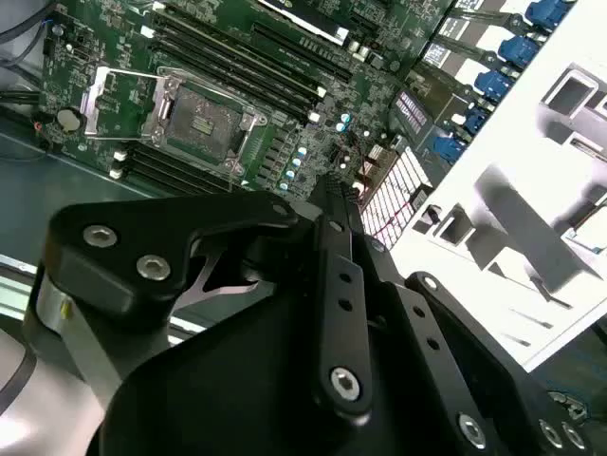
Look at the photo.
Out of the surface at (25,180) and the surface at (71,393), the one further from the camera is the surface at (71,393).
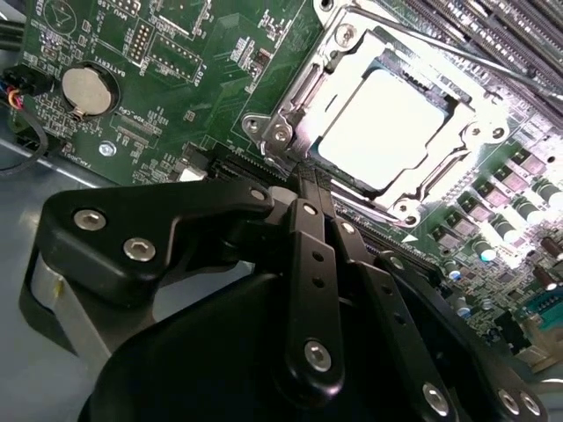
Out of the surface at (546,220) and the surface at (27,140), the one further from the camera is the surface at (546,220).
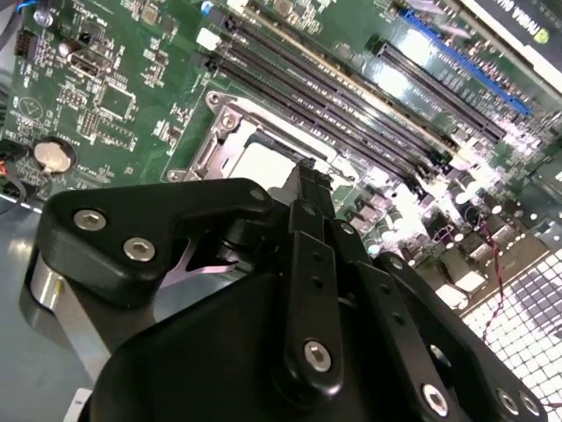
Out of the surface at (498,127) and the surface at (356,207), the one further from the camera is the surface at (356,207).
